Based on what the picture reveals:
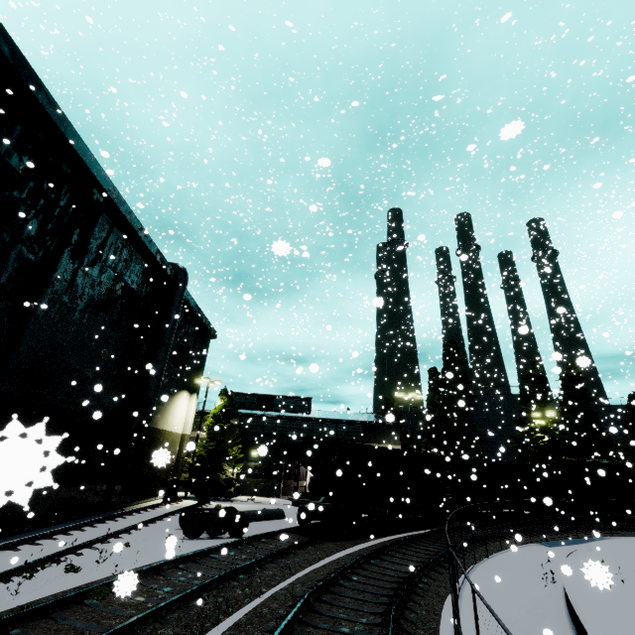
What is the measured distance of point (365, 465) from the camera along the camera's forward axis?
1753 centimetres

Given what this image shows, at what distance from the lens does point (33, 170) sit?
12875mm

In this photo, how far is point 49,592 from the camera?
7965mm

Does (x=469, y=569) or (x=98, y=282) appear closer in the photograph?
(x=469, y=569)

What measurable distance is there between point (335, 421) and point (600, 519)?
2474 cm

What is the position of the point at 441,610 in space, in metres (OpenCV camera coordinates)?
(3.28, 7.79, 8.44)

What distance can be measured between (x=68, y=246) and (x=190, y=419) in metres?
20.8

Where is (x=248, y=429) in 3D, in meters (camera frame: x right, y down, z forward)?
(-7.28, 11.79, 33.53)

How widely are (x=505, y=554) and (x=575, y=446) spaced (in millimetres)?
31319

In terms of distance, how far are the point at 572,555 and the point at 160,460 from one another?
20.7 metres

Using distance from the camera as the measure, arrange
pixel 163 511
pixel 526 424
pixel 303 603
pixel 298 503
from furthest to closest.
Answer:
pixel 526 424 > pixel 163 511 > pixel 298 503 > pixel 303 603

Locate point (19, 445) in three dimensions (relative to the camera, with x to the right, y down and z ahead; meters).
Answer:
(-0.59, 0.25, 0.62)

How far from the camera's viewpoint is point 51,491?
14953 mm

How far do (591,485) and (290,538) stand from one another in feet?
98.1

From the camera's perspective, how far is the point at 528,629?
315 inches

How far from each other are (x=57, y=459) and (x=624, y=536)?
113 ft

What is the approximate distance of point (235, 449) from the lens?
2947 centimetres

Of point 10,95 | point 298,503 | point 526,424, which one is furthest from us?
point 526,424

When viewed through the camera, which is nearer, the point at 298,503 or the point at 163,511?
the point at 298,503

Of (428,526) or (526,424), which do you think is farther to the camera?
(526,424)

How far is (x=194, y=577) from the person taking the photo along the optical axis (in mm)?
9227

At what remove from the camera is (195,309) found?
28.6 metres

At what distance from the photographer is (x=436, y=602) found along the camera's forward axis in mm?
8859
